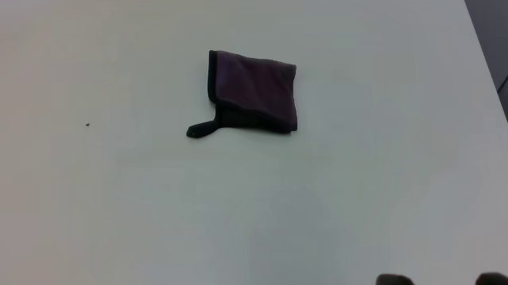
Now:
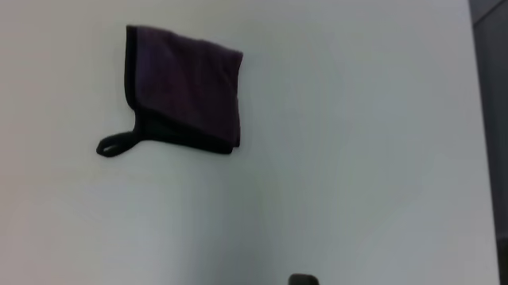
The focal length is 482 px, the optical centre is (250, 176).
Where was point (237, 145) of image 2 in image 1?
[295, 129]
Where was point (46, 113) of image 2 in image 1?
[149, 112]
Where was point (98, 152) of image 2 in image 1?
[187, 135]
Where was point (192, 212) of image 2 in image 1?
[262, 175]
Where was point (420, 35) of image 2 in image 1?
[439, 55]
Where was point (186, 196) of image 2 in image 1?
[256, 164]
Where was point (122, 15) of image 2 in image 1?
[204, 52]
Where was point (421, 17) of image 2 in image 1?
[438, 43]
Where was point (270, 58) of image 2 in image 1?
[318, 73]
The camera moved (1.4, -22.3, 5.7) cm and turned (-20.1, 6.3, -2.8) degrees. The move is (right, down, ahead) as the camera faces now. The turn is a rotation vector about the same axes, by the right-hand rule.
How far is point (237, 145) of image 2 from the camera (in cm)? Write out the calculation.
In image 1: (295, 129)
Lens distortion: small
With the camera's turn undone = (295, 129) rotated by (20.1, -6.3, 2.8) degrees = (250, -54)
Shift in y = -54 − 145 = -199 px
Pixels from centre = -54 − 176 = -230 px
Depth = (focal length × move down − pixels from centre × move ahead) / shift = (482 × (-22.3) − (-230) × 5.7) / (-199) = (-10748.6 − (-1311)) / (-199) = -9437.6 / (-199) = 47.4 cm
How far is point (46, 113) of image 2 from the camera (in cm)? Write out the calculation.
In image 1: (149, 112)
Lens distortion: small
With the camera's turn undone = (149, 112) rotated by (20.1, -6.3, 2.8) degrees = (84, -90)
Shift in y = -90 − 113 = -203 px
Pixels from centre = -90 − 176 = -266 px
Depth = (focal length × move down − pixels from centre × move ahead) / shift = (482 × (-22.3) − (-266) × 5.7) / (-203) = (-10748.6 − (-1516.2)) / (-203) = -9232.4 / (-203) = 45.5 cm
